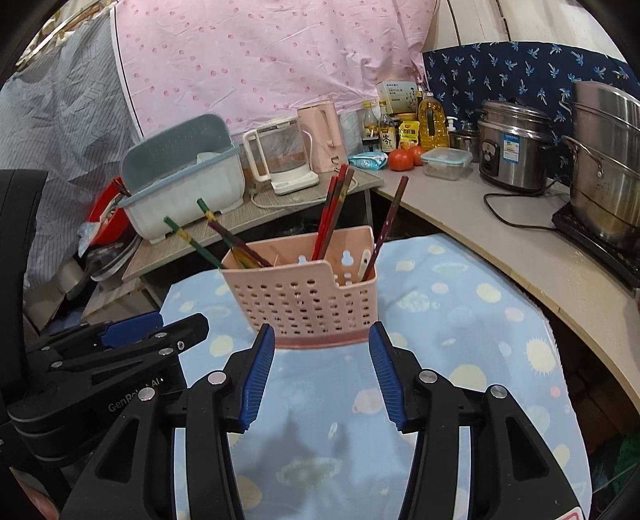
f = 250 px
Estimate the distance between the camera and point (301, 77).
0.74 metres
Say the depth of point (135, 366).
0.07 metres
what is distance of point (228, 187) to the camera
0.65 metres
